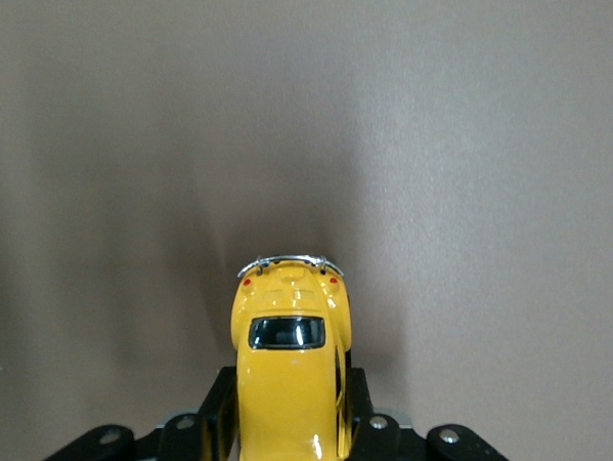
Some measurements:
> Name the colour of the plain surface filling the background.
Grey.
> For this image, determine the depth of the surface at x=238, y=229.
160 mm.
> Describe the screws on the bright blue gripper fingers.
The fingers are black, not blue; their screws are silvery.
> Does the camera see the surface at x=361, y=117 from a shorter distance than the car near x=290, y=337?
No.
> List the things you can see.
A yellow toy car between black gripper fingers, against a plain grey surface.
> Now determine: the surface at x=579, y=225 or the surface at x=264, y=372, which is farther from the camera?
It would be the surface at x=579, y=225.
